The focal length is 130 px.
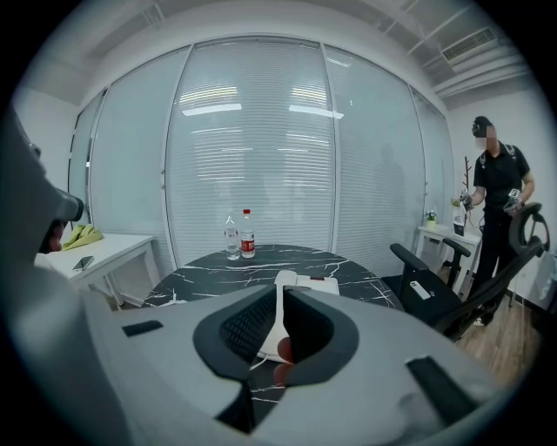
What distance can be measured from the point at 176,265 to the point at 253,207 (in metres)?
0.679

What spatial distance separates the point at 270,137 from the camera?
0.691 m

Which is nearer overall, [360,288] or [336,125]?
[360,288]

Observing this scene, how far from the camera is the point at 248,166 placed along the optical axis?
2.344ft

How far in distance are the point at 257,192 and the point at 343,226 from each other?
595mm

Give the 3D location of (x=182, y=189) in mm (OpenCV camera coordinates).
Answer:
(-599, -194, 696)

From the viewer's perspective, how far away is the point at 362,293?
1.106ft

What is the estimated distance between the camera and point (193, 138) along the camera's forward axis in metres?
0.644

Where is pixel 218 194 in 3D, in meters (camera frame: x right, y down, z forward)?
(-0.359, -0.153, 0.727)

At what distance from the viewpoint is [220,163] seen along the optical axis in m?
0.695

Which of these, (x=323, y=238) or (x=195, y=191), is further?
(x=323, y=238)

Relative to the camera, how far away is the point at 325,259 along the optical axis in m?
0.585

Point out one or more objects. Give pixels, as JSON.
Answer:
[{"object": "long white handset", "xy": [279, 314]}]

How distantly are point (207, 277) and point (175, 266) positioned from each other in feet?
1.884

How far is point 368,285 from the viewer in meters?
0.370

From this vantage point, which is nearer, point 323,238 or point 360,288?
point 360,288

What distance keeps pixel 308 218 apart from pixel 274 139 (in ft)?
1.684

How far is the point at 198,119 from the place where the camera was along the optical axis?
623 millimetres
